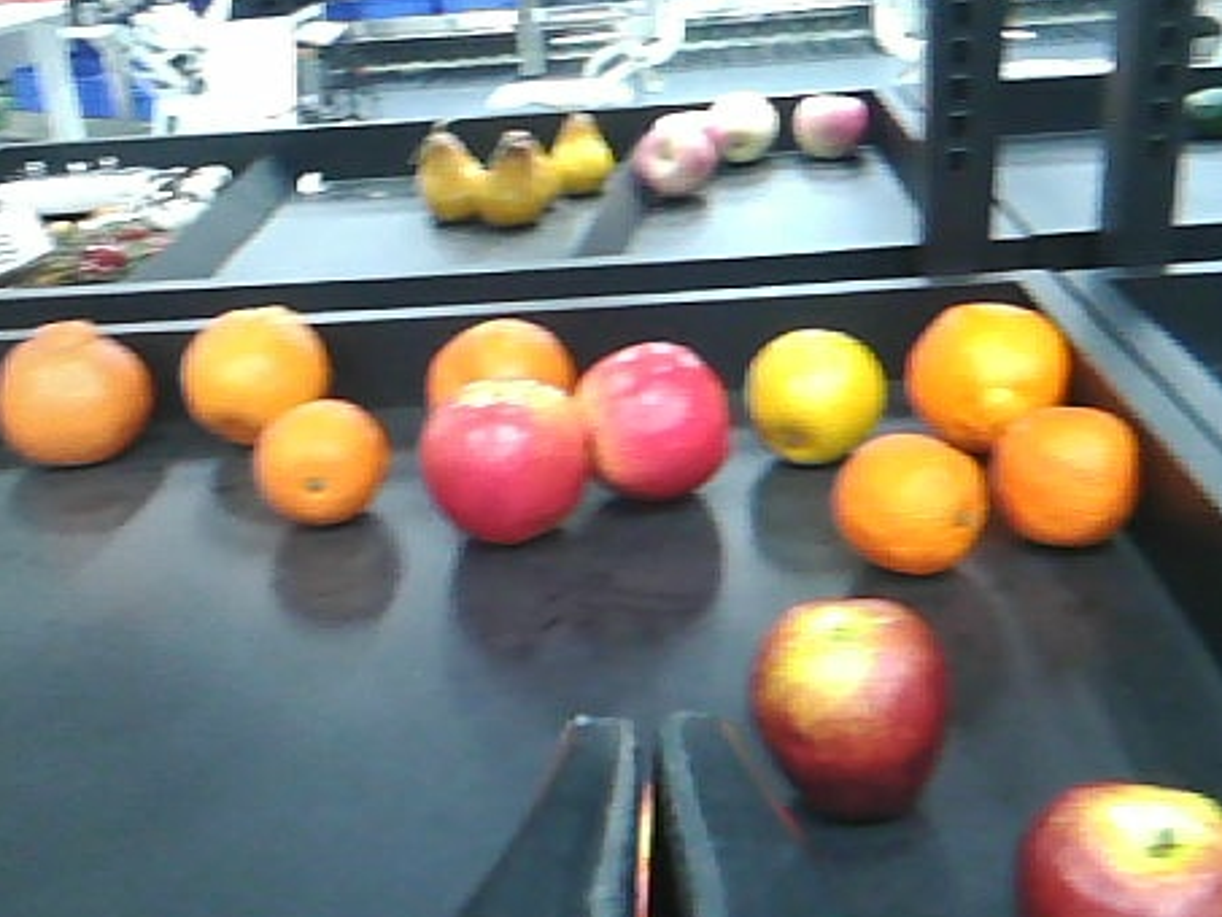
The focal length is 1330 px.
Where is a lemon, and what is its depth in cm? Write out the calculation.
Location: (813, 384)
Endpoints: (745, 396), (886, 396)
Span in pixels = 886 - 745 = 141 px
Real span ≈ 8.7 cm
Depth = focal length · real span / span in pixels = 1330 · 8.7 / 141 = 82.1 cm
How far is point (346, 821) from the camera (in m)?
0.553
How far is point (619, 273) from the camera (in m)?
1.064
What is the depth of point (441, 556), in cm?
76.8
